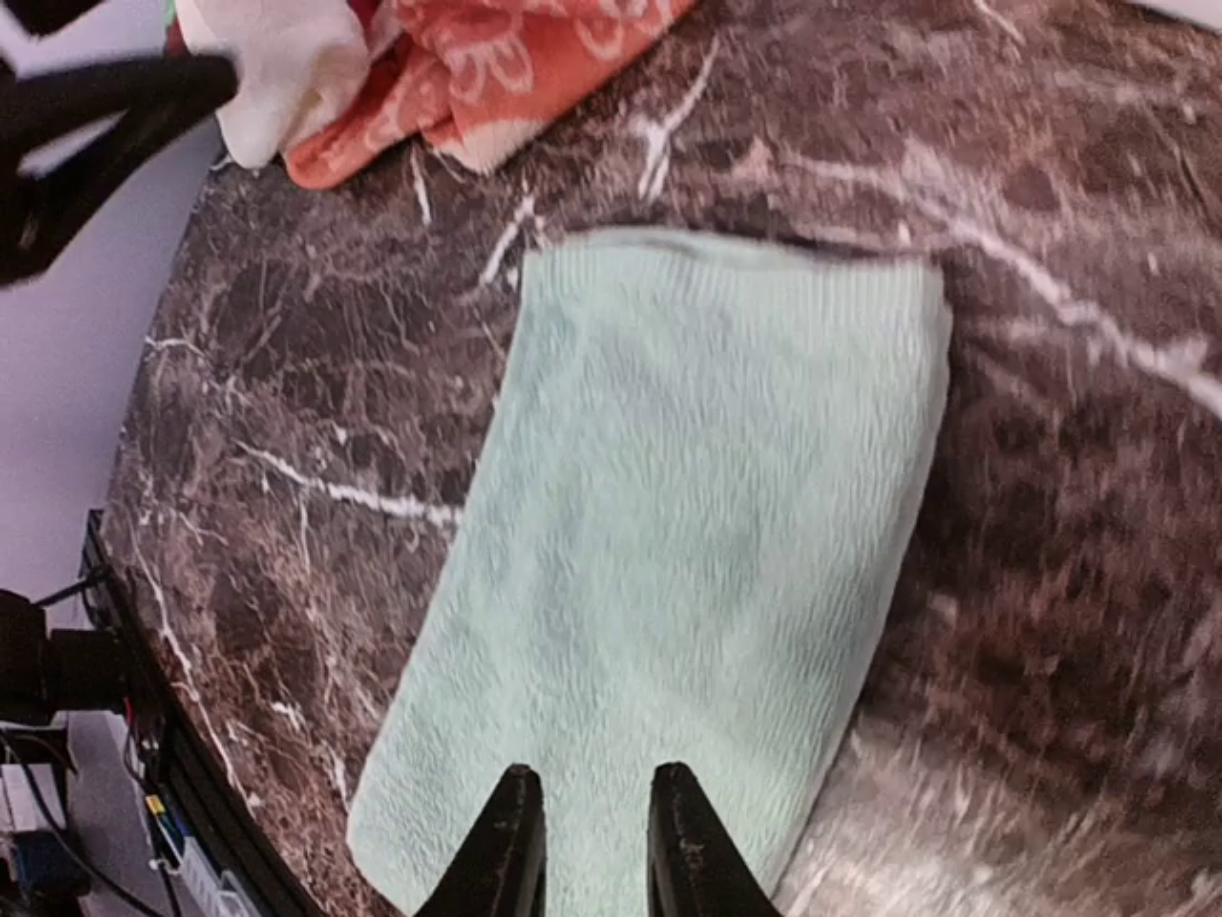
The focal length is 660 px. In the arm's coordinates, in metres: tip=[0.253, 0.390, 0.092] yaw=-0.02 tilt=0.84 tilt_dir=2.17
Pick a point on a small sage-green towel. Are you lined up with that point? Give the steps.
Small sage-green towel: pixel (669, 581)
Going straight down, the gripper lands at: (738, 724)
Error right in the image ≈ -0.018 m
Error up in the image ≈ 0.036 m
Image right, in the arm's axes = (cos(yaw), sin(yaw)) = (cos(-0.02), sin(-0.02)) = (1.000, -0.020)
Image up, in the arm's axes = (-sin(yaw), cos(yaw)) = (0.020, 1.000)
Move = error right × image right + error up × image up = -0.018 × (1.000, -0.020) + 0.036 × (0.020, 1.000) = (-0.017, 0.036) m
Goal = tip + move = (0.253, 0.390) + (-0.017, 0.036) = (0.236, 0.426) m
Distance to move = √((-0.017)² + 0.036²) = 0.040 m
Lined up (within 0.02 m)? 0.040 ≥ 0.02, so no
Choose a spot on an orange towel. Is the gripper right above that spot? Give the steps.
Orange towel: pixel (478, 75)
Going straight down, the gripper lands at: (738, 724)
Error right in the image ≈ -0.075 m
Error up in the image ≈ 0.213 m
Image right, in the arm's axes = (cos(yaw), sin(yaw)) = (cos(-0.02), sin(-0.02)) = (1.000, -0.020)
Image up, in the arm's axes = (-sin(yaw), cos(yaw)) = (0.020, 1.000)
Move = error right × image right + error up × image up = -0.075 × (1.000, -0.020) + 0.213 × (0.020, 1.000) = (-0.071, 0.214) m
Goal = tip + move = (0.253, 0.390) + (-0.071, 0.214) = (0.182, 0.604) m
Distance to move = √((-0.071)² + 0.214²) = 0.225 m
Lined up (within 0.02 m)? 0.225 ≥ 0.02, so no
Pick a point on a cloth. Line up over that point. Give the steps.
Cloth: pixel (298, 48)
Going straight down, the gripper lands at: (738, 724)
Error right in the image ≈ -0.153 m
Error up in the image ≈ 0.255 m
Image right, in the arm's axes = (cos(yaw), sin(yaw)) = (cos(-0.02), sin(-0.02)) = (1.000, -0.020)
Image up, in the arm's axes = (-sin(yaw), cos(yaw)) = (0.020, 1.000)
Move = error right × image right + error up × image up = -0.153 × (1.000, -0.020) + 0.255 × (0.020, 1.000) = (-0.148, 0.258) m
Goal = tip + move = (0.253, 0.390) + (-0.148, 0.258) = (0.105, 0.648) m
Distance to move = √((-0.148)² + 0.258²) = 0.297 m
Lined up before the move (within 0.02 m)? 0.297 ≥ 0.02, so no
